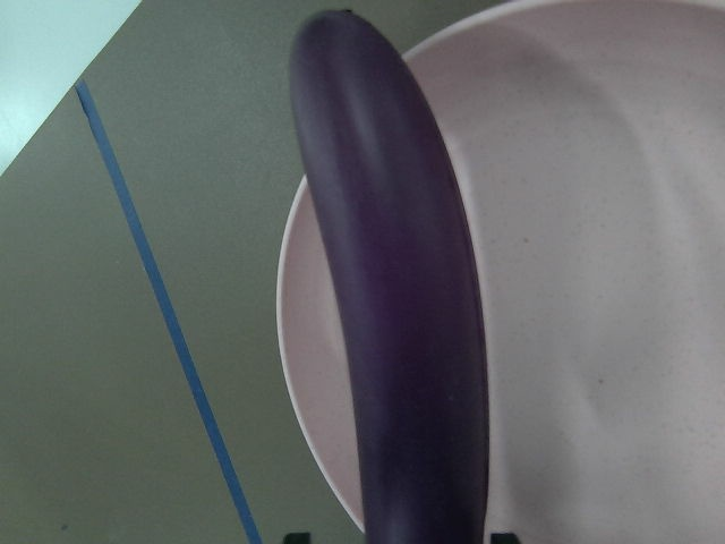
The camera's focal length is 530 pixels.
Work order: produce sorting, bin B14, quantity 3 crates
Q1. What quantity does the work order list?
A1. 3 crates

Q2. Need to know the nearer one: the surface at 377,511 or the surface at 11,472.
A2. surface at 377,511

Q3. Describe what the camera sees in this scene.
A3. A long, dark purple eggplant lies across the rim of a pale pink, lightly speckled dish. The dish sits on a grey-green surface with a thin strip of blue running diagonally on the left. A pale, bright area fills the top left corner.

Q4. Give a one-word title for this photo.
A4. Eggplant

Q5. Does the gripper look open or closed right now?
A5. It looks open, with its two dark tips apart at the bottom edge.

Q6. How far into the scene is the eggplant near 395,340, counting from the camera, in millimeters? A rough figure will do. Number only.
A6. 120

